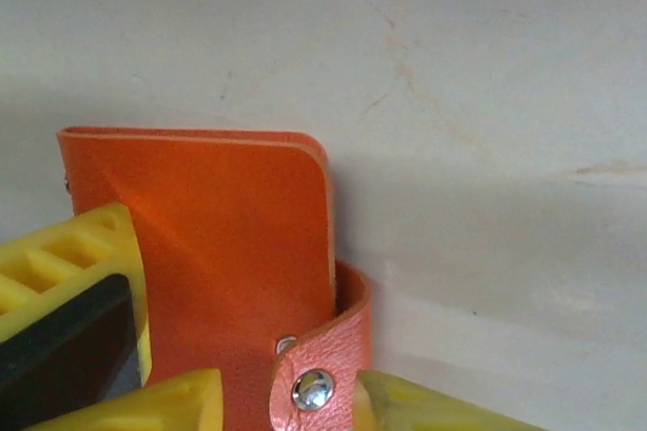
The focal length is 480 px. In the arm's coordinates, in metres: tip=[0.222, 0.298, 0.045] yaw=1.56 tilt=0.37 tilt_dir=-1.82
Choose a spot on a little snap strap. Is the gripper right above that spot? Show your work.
Little snap strap: at (315, 386)
Going straight down, the gripper lands at: (300, 370)
Gap right in the picture ~ 0.003 m
Gap up in the picture ~ -0.006 m
Picture right, in the arm's axes = (cos(yaw), sin(yaw)) = (cos(1.56), sin(1.56)) = (0.011, 1.000)
Picture up, in the arm's axes = (-sin(yaw), cos(yaw)) = (-1.000, 0.011)
Move = gap right * picture right + gap up * picture up = 0.003 * (0.011, 1.000) + (-0.006) * (-1.000, 0.011) = (0.006, 0.003) m
Goal = tip + move = (0.222, 0.298) + (0.006, 0.003) = (0.228, 0.301) m
Distance to move = sqrt(0.006**2 + 0.003**2) = 0.007 m
Lined up (within 0.02 m)? 0.007 < 0.02, so yes
